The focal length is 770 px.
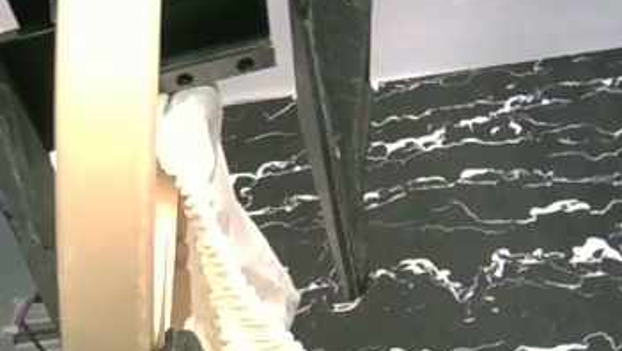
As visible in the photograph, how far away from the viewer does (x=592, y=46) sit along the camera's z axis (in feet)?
2.931

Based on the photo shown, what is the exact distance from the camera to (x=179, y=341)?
0.129 metres

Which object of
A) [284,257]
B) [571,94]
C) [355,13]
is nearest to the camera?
[355,13]

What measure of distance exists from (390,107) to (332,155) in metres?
0.645

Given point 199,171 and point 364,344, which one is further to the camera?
point 364,344

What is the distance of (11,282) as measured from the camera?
0.687 m

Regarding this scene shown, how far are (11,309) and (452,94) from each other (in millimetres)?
498

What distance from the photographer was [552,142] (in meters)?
0.795

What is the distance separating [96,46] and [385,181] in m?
0.703

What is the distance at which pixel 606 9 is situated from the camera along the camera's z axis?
90.1cm

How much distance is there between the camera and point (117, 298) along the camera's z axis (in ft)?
0.224

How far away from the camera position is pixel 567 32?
2.918ft

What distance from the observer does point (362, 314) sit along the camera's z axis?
659 mm

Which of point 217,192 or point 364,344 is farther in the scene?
point 364,344

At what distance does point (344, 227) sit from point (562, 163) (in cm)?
61.4

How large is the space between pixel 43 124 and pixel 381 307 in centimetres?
49.2

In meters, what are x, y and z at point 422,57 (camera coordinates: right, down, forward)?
(0.115, -0.124, 0.875)

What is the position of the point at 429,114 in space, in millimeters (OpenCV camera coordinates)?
(117, -60, 828)

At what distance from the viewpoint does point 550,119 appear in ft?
2.679

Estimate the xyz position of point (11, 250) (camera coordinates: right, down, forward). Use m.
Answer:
(-0.293, 0.072, 0.715)

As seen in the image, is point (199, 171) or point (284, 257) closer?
point (199, 171)

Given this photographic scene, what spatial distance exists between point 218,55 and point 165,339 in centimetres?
12.4

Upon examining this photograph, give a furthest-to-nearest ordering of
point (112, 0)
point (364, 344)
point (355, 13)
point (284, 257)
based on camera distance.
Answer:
1. point (284, 257)
2. point (364, 344)
3. point (355, 13)
4. point (112, 0)
